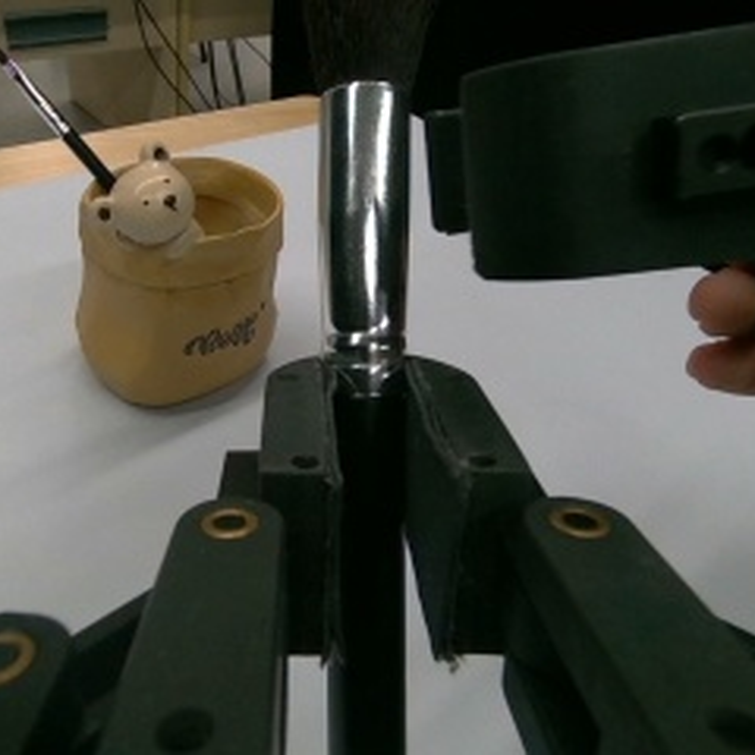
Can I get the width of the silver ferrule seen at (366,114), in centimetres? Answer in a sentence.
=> The silver ferrule seen at (366,114) is approximately 1.1 cm in width.
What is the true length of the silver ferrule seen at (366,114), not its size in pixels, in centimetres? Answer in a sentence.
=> In the real world, the longest dimension of the silver ferrule seen at (366,114) is about 4.0 cm.
